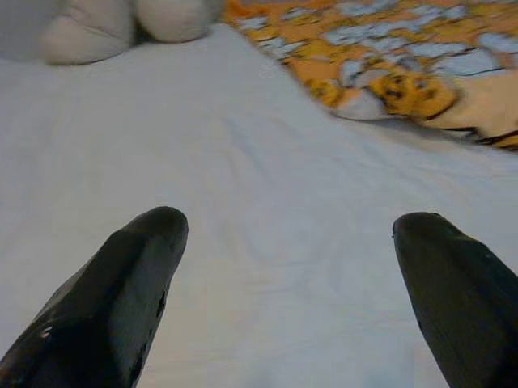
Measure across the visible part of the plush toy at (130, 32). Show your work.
True span ≈ 44.3 cm
Endpoints: (44, 32), (206, 32)
Span in the image = 206 − 44 = 162 px
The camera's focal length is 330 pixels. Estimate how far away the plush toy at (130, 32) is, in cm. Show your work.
Depth = focal length × true span / span in the image = 330 × 44.3 / 162 = 90.2 cm
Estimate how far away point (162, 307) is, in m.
0.09
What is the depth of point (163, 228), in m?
0.09
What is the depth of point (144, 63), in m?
0.84
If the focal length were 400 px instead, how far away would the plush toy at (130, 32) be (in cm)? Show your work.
Depth = focal length × true span / span in the image = 400 × 44.3 / 162 = 109.4 cm
